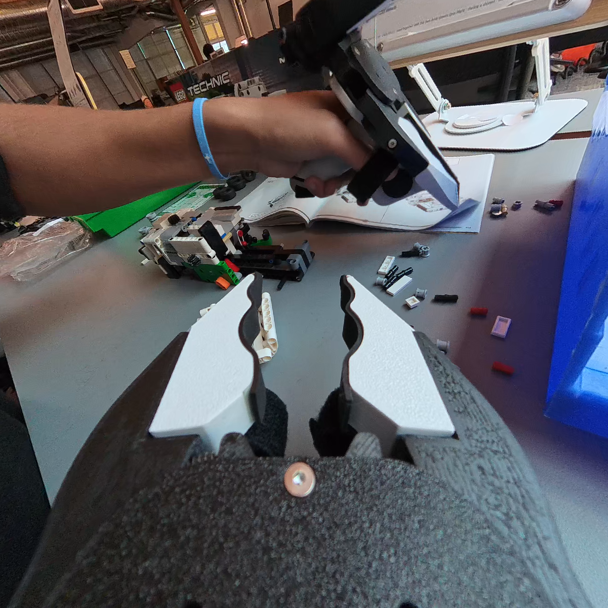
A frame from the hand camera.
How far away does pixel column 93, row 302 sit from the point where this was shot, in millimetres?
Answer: Approx. 370 mm.
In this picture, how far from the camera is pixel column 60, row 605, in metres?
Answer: Approx. 0.036 m.
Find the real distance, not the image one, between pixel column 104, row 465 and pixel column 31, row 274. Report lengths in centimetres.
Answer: Approx. 65.1 cm.
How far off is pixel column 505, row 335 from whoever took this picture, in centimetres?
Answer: Approx. 16.9 cm.
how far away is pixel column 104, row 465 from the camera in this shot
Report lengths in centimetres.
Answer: Approx. 5.5 cm.
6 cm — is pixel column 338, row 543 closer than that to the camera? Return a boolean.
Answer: True
